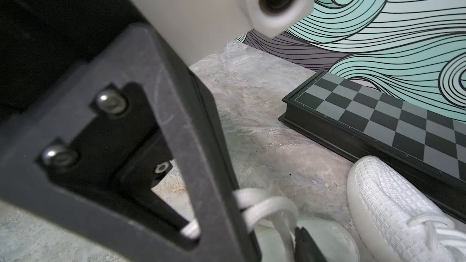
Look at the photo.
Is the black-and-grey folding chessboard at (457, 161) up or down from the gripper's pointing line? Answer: down
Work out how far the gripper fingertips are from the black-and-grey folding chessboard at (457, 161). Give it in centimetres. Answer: 27.7 cm
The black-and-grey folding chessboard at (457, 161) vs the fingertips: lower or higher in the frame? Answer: higher
